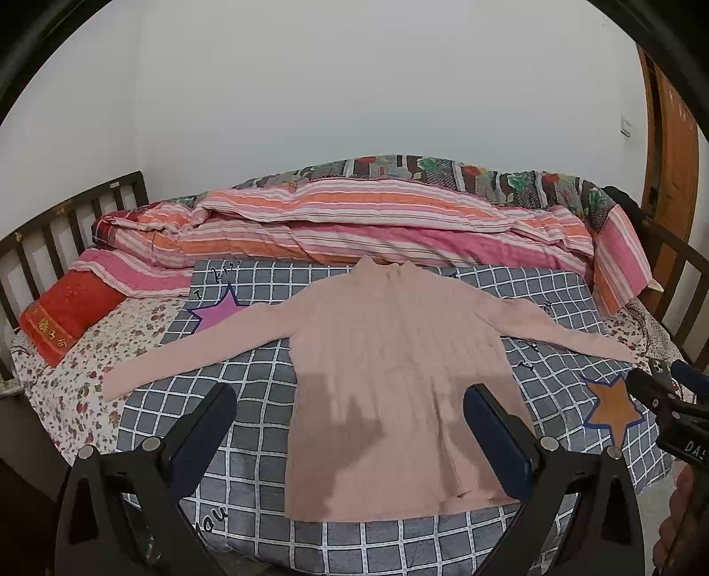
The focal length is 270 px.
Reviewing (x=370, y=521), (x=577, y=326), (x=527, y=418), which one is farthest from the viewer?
(x=577, y=326)

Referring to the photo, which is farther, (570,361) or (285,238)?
(285,238)

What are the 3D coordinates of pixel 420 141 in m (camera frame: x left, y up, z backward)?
(-0.213, 0.508, -0.705)

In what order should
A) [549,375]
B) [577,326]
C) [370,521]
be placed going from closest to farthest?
1. [370,521]
2. [549,375]
3. [577,326]

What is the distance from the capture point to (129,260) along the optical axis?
2.030 ft

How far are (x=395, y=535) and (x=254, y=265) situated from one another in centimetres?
58.7

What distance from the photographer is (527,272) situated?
55.8cm

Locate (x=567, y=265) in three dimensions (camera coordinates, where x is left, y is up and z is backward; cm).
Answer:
(-58.3, 11.4, -55.7)

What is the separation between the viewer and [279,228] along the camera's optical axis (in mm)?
614

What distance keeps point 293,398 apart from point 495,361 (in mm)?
322

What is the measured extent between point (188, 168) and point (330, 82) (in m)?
0.636

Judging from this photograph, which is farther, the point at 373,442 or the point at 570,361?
the point at 570,361

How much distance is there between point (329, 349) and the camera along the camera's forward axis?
0.438m

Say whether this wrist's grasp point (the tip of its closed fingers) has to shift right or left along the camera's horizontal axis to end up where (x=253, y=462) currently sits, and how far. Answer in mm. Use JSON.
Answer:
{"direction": "left", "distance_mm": 120}

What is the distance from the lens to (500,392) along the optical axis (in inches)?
13.40

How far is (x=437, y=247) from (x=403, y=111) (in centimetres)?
46.8

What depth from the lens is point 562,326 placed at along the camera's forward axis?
1.533 ft

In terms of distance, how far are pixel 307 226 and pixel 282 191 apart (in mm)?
145

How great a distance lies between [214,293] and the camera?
582 millimetres

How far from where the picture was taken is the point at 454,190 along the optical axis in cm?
64.1

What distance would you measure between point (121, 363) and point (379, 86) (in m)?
0.985

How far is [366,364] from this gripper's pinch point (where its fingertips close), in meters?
0.285

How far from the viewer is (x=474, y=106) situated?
0.617 meters

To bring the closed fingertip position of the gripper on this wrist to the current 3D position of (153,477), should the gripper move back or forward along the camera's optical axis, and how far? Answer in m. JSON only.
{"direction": "back", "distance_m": 0.081}

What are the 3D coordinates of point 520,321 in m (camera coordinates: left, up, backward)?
(-0.339, -0.027, -0.470)

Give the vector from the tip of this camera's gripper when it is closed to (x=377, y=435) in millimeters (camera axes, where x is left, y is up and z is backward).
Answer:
(-32, -120, -175)

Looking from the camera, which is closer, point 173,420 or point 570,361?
point 173,420
